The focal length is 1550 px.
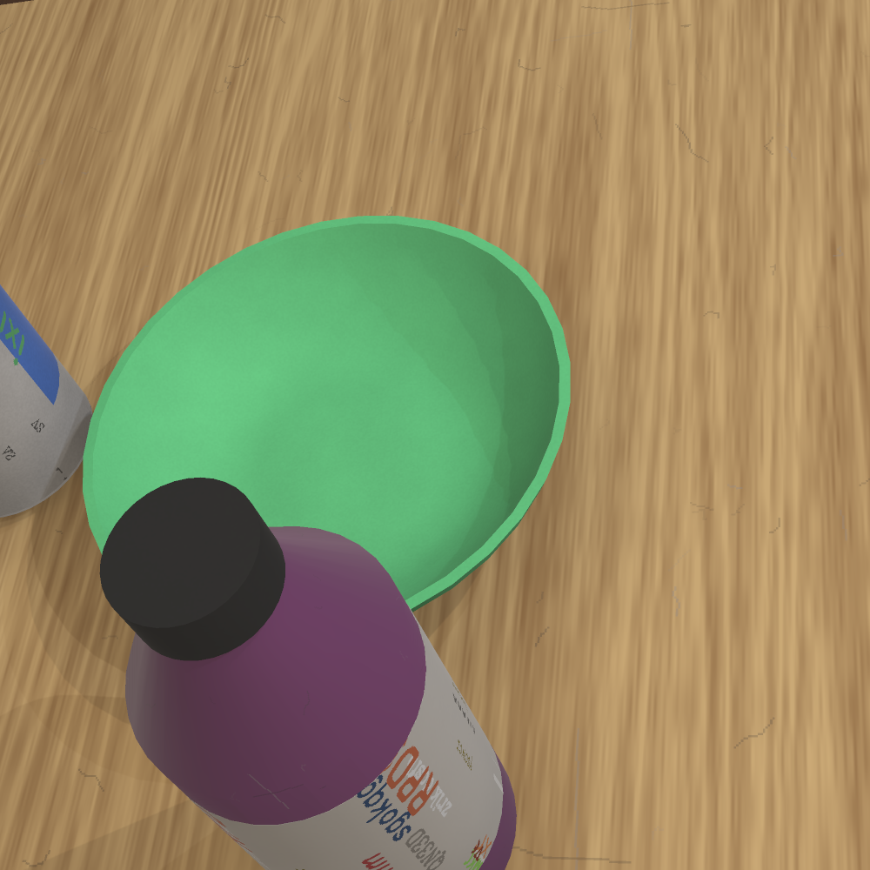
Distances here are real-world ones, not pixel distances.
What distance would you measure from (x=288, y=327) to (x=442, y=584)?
12.0 centimetres

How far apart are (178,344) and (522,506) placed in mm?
130

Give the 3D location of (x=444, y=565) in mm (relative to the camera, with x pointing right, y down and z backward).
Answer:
(2, 34, -406)

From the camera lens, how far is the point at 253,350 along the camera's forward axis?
466 millimetres

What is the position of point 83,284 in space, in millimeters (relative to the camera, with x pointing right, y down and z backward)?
(-117, -50, -517)

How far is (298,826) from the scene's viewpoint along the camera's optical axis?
300mm

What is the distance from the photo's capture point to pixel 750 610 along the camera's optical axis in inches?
15.31

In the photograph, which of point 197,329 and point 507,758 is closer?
point 507,758

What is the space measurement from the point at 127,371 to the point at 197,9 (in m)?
0.196

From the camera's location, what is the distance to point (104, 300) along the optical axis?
51.1 cm

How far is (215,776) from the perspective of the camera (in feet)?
0.944

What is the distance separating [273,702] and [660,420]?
0.181m

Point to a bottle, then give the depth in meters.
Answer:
(297, 692), 0.281 meters

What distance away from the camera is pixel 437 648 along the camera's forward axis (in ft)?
1.333

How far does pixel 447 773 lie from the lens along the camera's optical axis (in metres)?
0.324

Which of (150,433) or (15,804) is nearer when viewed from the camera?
(15,804)

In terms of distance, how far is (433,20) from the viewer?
0.545 meters

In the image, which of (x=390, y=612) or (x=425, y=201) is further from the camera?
(x=425, y=201)
